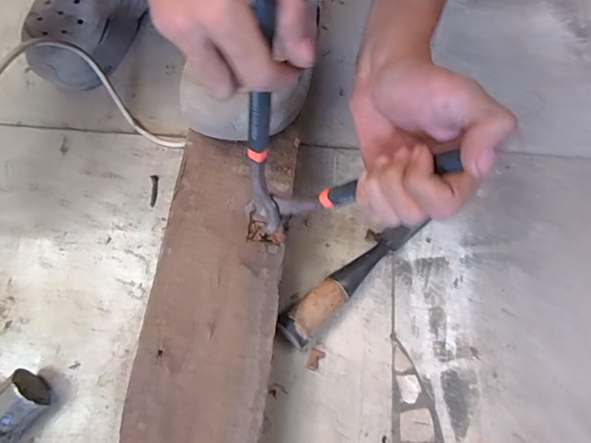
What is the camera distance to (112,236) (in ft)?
1.641

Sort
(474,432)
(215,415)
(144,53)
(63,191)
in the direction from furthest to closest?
(144,53) → (63,191) → (474,432) → (215,415)

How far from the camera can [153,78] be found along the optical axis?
567mm

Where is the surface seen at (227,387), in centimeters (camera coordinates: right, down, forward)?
(-6.0, 14.2, 38.2)

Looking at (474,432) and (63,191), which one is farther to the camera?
(63,191)

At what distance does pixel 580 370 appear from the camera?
478mm

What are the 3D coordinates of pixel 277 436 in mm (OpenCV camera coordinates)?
(-20, 209, 438)

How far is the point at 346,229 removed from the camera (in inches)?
20.23

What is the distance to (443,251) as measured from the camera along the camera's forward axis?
20.13 inches

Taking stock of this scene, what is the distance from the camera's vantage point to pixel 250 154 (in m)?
0.328

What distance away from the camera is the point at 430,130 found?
25.2cm

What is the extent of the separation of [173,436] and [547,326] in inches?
15.48

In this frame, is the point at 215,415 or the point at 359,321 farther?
the point at 359,321

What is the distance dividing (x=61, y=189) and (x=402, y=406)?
45.3cm

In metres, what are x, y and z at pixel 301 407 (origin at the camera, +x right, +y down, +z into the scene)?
(0.003, 0.185, 0.452)

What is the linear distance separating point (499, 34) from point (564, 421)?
0.484 meters

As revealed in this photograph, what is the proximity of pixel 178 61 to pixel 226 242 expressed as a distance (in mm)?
294

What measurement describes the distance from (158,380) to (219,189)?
0.602 ft

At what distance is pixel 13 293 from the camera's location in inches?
18.81

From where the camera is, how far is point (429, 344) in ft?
1.572

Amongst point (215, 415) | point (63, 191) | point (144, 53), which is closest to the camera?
point (215, 415)

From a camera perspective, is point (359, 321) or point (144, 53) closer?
point (359, 321)

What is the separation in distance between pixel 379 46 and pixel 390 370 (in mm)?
326
